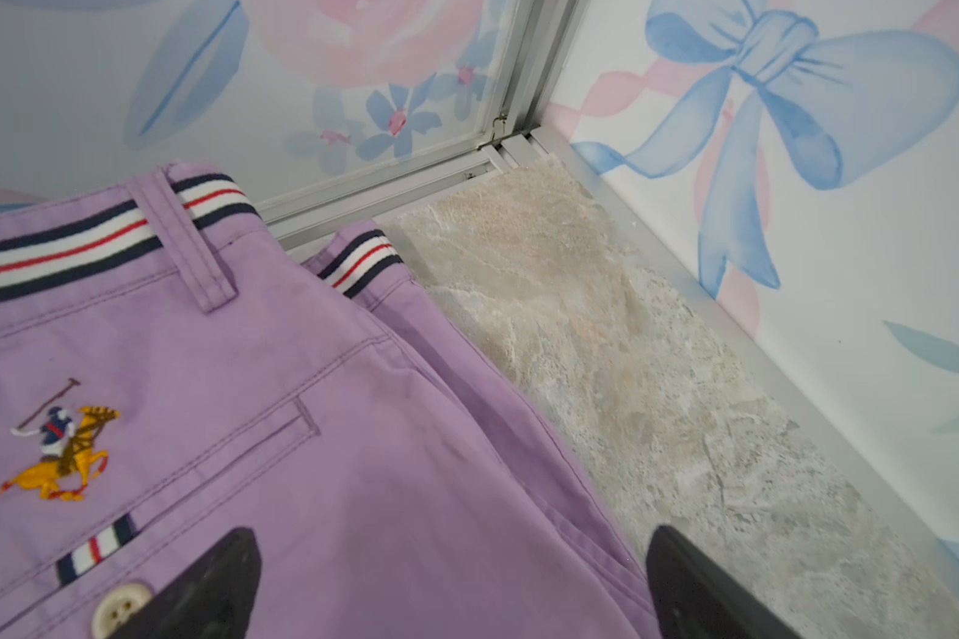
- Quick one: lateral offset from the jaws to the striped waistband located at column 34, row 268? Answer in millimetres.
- left: 140 mm
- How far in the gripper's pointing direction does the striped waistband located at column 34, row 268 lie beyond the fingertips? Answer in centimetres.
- 6.5 cm
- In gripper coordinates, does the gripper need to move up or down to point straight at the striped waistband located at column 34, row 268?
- up
